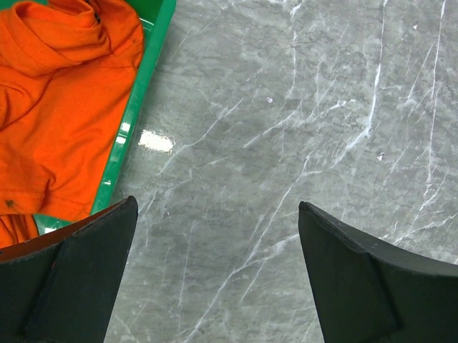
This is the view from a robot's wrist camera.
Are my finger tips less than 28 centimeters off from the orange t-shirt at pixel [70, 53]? Yes.
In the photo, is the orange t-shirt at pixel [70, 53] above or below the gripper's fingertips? Above.
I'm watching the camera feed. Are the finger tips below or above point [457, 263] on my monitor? Above.
